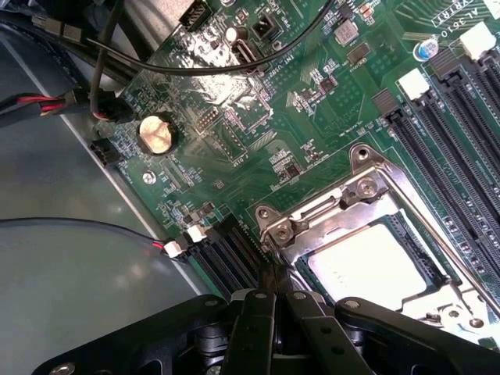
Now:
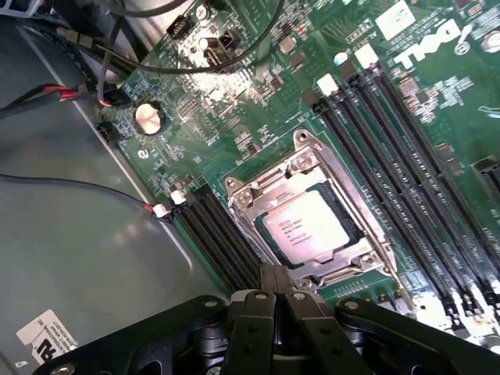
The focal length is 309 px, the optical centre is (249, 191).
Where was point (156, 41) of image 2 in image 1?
[164, 36]
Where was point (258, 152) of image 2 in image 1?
[302, 175]
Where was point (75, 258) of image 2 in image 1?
[64, 328]
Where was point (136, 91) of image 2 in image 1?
[139, 99]
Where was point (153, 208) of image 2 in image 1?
[164, 247]
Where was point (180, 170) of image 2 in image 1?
[197, 197]
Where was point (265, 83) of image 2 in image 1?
[312, 85]
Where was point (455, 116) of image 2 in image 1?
out of view
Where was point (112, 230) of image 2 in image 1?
[113, 279]
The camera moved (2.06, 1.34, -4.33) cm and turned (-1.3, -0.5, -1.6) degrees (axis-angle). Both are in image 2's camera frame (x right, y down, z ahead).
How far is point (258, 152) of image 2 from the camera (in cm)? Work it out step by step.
Same point in image 1: (302, 175)
Lens distortion: small
With the camera's turn undone = (302, 175) rotated by (1.3, 0.5, 1.6) degrees = (305, 169)
Parallax in x = 305 - 258 = 47 px
Pixels from centre = 305 - 249 = 56 px
Depth = (focal length * move right - pixels from centre * move ahead) / parallax = (309 * 2.06 - 56 * (-4.33)) / 47 = (636.54 - (-242.48)) / 47 = 879.02 / 47 = 18.7 cm
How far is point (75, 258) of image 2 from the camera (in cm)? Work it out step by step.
Same point in image 1: (64, 328)
Lens distortion: small
With the camera's turn undone = (64, 328) rotated by (1.3, 0.5, 1.6) degrees = (66, 314)
Parallax in y = 314 - 258 = 56 px
Pixels from centre = 314 - 191 = 123 px
Depth = (focal length * move down - pixels from centre * move ahead) / parallax = (309 * 1.34 - 123 * (-4.33)) / 56 = (414.06 - (-532.59)) / 56 = 946.65 / 56 = 16.9 cm
